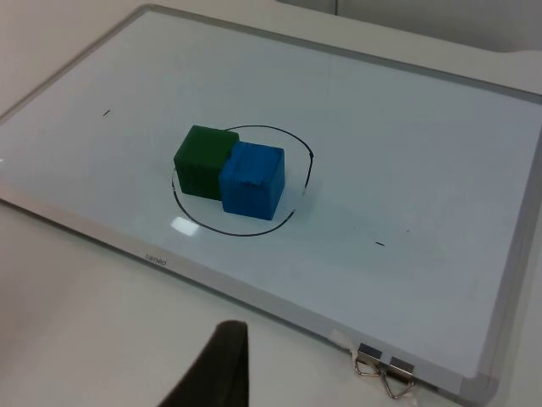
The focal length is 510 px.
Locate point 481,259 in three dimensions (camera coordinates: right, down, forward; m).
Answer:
(0.183, 0.036, 0.449)

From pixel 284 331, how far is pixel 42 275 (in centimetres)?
22.2

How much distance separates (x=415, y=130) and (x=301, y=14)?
0.29 meters

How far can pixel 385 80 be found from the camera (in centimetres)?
62.5

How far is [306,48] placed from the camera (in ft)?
2.22

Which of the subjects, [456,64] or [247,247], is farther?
[456,64]

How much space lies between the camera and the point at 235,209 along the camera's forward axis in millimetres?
487

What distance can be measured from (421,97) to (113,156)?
35.3cm

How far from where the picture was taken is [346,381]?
0.39m

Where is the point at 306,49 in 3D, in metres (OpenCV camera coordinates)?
(0.048, -0.220, 0.675)

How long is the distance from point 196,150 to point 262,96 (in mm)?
167

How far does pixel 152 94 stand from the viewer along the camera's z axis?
62.8cm

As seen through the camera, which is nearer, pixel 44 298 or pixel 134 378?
pixel 134 378

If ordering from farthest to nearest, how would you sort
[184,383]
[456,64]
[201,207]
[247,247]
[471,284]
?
[456,64] > [201,207] > [247,247] > [471,284] > [184,383]

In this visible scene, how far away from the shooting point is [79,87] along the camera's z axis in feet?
2.12

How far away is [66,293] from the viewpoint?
1.475 feet

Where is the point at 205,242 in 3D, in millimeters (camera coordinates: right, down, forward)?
(-60, 23, 474)

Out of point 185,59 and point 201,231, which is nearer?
point 201,231

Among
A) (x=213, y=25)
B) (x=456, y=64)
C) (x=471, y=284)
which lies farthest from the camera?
(x=213, y=25)

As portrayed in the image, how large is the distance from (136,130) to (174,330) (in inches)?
10.31

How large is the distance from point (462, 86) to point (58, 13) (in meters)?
0.59

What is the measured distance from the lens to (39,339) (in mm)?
422

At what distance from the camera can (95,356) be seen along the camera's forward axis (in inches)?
16.15
